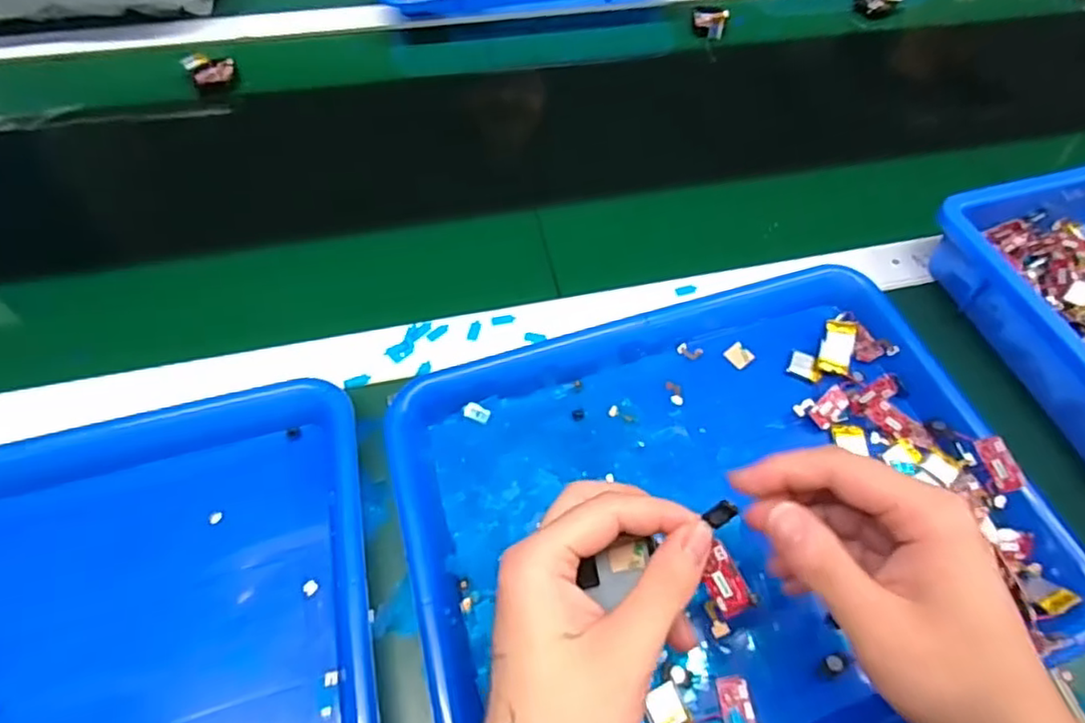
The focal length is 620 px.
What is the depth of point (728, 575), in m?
0.255
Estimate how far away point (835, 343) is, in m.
0.418
